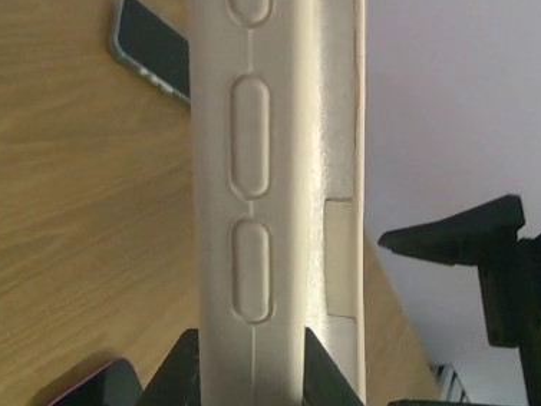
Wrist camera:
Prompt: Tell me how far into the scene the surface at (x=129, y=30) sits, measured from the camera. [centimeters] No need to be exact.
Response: 46cm

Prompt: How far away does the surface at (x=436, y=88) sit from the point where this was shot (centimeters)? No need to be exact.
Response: 71cm

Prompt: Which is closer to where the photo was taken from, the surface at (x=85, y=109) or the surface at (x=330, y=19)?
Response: The surface at (x=330, y=19)

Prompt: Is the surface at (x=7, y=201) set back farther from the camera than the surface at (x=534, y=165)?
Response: No

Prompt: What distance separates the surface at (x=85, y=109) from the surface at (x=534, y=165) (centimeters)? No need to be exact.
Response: 54cm

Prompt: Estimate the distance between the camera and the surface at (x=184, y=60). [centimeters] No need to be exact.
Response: 51cm

